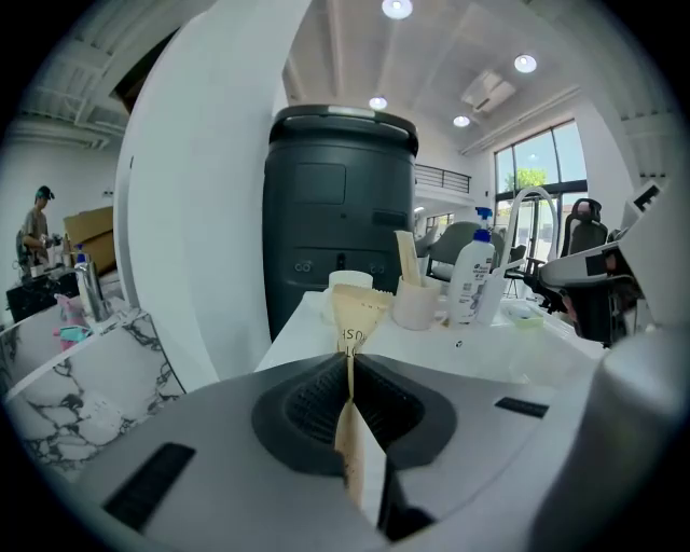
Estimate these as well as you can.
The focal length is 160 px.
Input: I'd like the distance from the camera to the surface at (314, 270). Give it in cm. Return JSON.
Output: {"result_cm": 48.5}
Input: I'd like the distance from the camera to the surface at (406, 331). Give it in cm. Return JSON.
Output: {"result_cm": 30.0}
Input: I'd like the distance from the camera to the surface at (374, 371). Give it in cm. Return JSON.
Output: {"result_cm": 8.0}
